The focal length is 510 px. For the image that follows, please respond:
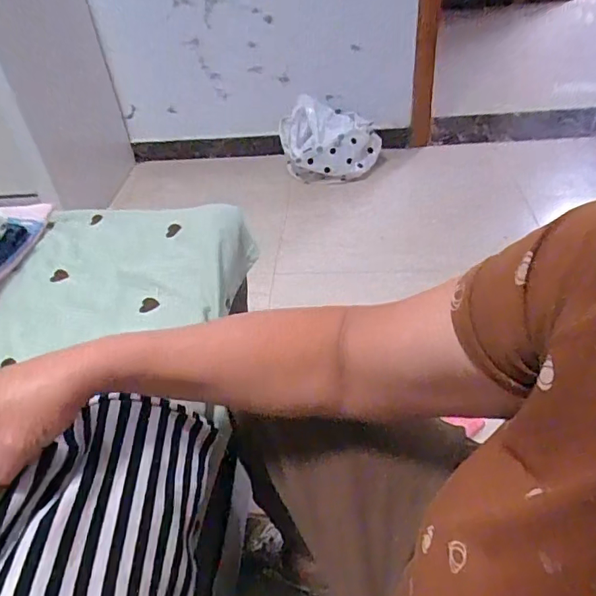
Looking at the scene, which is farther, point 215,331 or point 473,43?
point 473,43

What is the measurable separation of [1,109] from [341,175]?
107.1 cm

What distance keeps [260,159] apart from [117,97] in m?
0.557

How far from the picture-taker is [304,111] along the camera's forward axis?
6.032ft

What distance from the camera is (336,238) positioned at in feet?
4.983

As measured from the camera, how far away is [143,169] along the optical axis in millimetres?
2059

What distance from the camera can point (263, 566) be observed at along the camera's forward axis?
2.608 feet

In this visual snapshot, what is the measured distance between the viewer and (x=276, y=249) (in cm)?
151.9

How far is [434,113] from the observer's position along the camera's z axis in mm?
2003

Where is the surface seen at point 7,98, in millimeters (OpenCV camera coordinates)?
(-839, -576, 1461)

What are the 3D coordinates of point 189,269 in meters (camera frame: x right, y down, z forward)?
(-0.137, -0.035, 0.640)

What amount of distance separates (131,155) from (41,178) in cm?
33.7

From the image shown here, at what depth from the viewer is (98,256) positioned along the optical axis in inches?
26.69

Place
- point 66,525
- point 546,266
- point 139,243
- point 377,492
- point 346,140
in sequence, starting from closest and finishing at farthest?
point 546,266
point 66,525
point 377,492
point 139,243
point 346,140

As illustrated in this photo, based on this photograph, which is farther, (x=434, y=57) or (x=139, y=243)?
(x=434, y=57)

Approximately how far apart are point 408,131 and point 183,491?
1796 mm

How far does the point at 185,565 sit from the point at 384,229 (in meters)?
1.255

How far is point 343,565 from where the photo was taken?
48.1 cm

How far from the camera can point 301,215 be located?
163.6 centimetres

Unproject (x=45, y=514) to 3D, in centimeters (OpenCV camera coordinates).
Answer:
(-18.7, 16.0, 37.5)

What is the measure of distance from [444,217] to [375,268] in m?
0.391

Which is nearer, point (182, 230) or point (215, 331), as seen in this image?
point (215, 331)

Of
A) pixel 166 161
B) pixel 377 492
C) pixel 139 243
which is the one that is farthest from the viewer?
pixel 166 161
